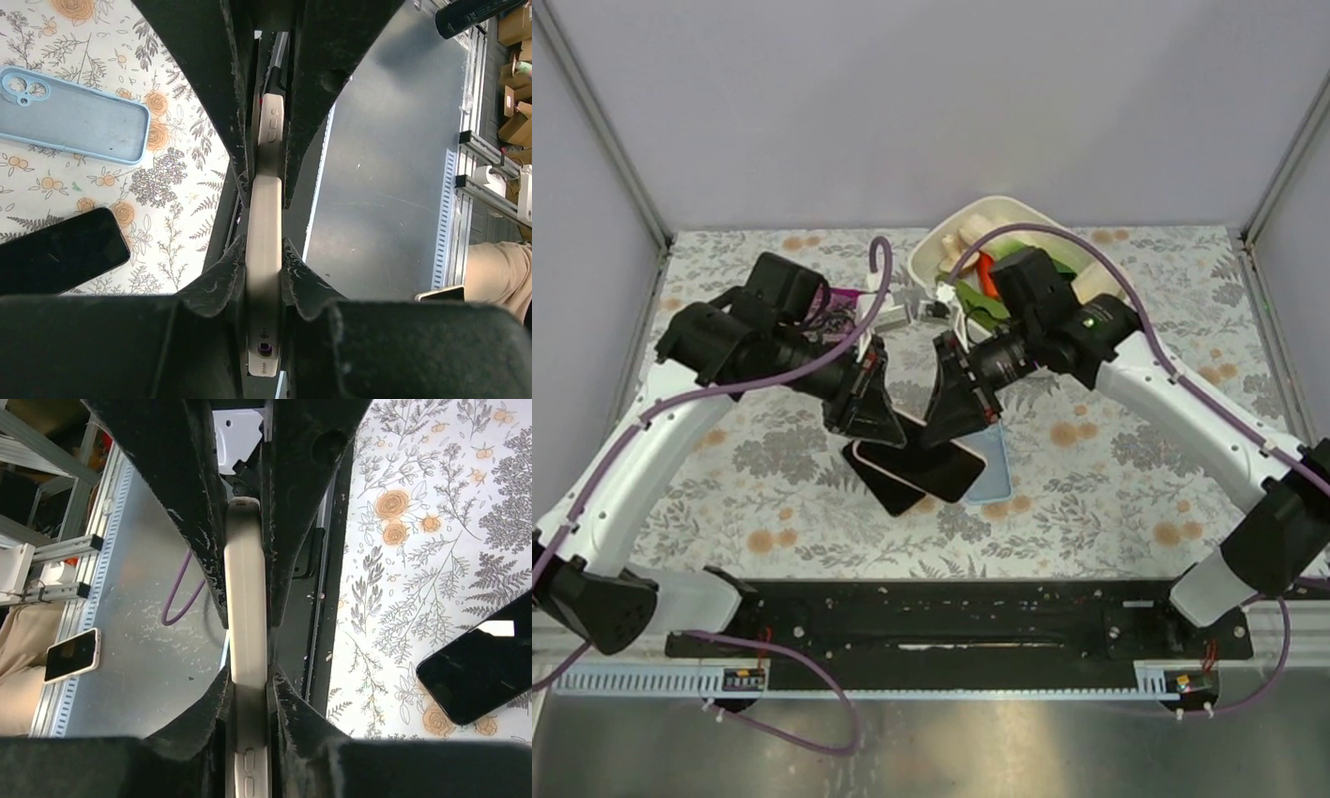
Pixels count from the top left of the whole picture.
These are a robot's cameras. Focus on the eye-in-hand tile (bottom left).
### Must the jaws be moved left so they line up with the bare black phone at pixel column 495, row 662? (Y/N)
N

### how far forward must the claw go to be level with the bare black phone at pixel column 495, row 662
Something like 11.1 cm.

